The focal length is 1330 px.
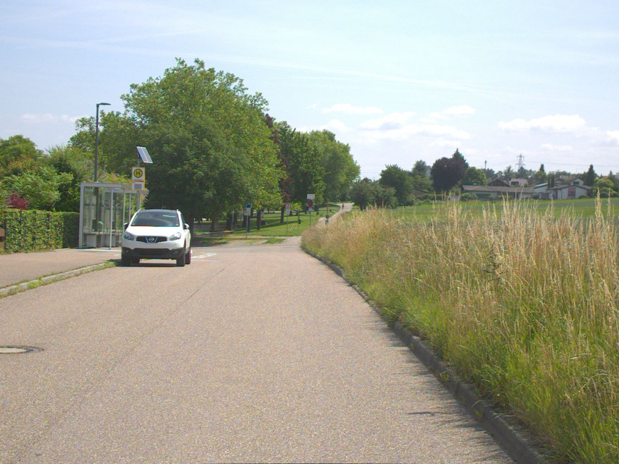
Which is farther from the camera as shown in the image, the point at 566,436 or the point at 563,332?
the point at 563,332

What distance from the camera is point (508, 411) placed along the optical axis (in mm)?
9126

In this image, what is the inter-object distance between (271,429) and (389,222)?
19.6 metres

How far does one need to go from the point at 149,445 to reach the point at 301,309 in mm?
11722

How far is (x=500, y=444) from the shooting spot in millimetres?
8715

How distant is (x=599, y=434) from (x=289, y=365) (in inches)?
257

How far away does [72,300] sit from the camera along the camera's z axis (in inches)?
849

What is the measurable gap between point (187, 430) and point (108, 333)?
6.86 m

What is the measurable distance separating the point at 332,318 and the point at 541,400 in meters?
10.7

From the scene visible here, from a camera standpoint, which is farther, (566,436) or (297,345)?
(297,345)

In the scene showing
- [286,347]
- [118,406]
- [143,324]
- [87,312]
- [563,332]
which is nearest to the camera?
[563,332]

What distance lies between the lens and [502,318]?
1042 cm

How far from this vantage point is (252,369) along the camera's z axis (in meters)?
12.6

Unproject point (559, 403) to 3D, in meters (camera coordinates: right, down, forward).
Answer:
(1.42, 0.97, 7.54)

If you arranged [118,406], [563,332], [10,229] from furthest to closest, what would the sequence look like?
[10,229]
[118,406]
[563,332]

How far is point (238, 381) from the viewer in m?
11.7

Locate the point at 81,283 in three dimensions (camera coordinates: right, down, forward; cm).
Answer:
(-455, 101, 2635)

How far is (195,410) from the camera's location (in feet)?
33.0

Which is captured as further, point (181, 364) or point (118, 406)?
point (181, 364)

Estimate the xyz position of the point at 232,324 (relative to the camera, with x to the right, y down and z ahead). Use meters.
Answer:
(-1.02, 1.21, 17.54)

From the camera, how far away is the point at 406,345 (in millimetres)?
15093

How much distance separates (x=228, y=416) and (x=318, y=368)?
3061mm

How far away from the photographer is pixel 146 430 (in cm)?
909
